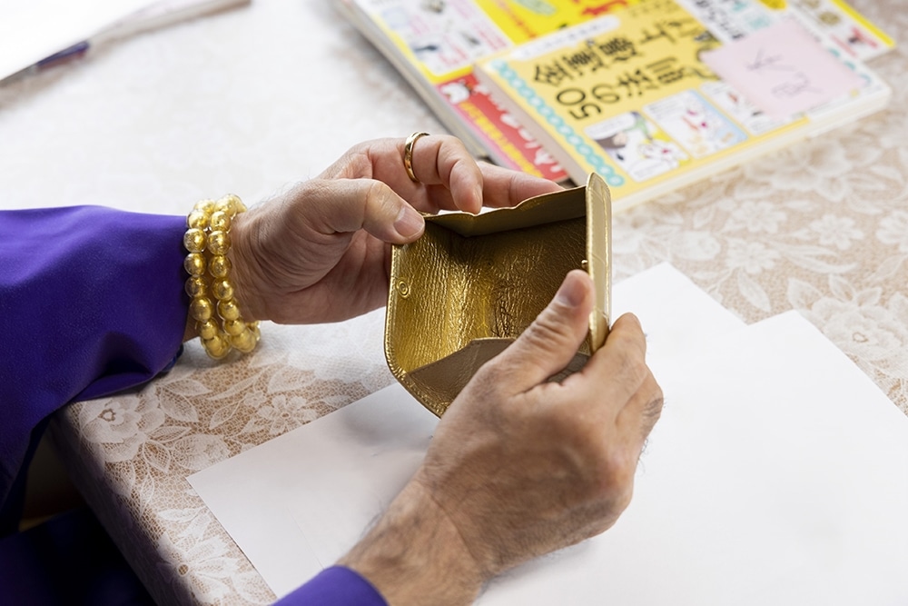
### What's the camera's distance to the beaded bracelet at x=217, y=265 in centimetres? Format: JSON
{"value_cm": 63.9}

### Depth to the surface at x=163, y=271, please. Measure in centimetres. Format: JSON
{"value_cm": 63.8}

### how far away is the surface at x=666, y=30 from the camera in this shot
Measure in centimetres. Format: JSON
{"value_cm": 81.9}

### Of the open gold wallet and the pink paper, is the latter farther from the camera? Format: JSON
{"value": true}

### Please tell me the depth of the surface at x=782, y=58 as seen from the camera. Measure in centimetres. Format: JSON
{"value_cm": 80.2}

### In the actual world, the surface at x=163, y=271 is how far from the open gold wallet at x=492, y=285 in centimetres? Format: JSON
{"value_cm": 15.3}

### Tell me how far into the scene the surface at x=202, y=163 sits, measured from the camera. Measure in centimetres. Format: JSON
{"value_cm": 76.5}

